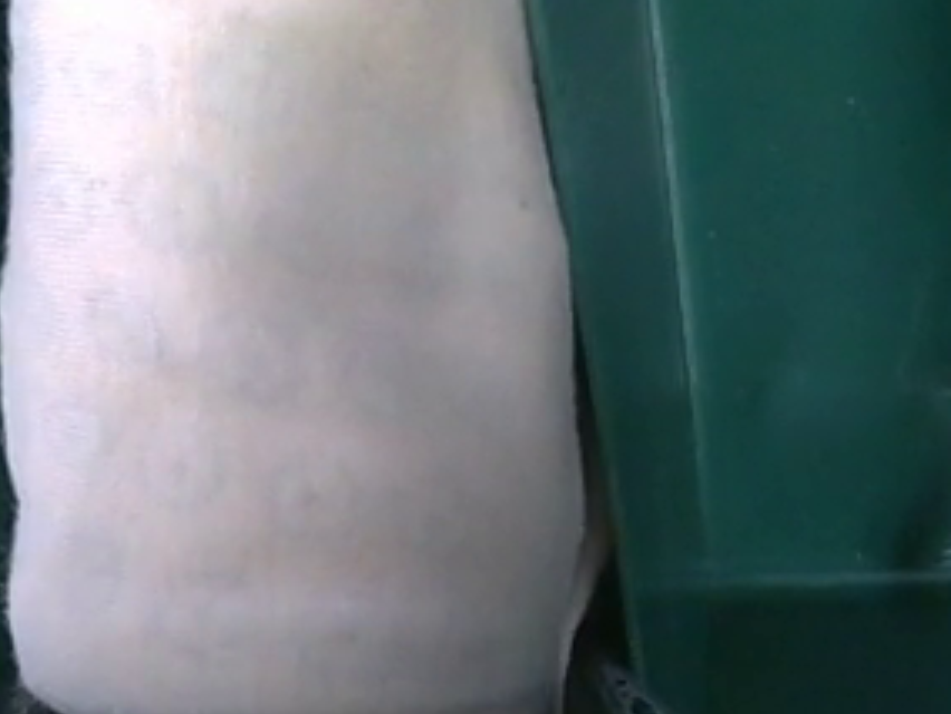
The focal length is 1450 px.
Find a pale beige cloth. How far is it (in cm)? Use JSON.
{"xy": [293, 437], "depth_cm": 11.3}
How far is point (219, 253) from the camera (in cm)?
10.8
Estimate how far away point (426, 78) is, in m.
0.11
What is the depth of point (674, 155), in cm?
18.2
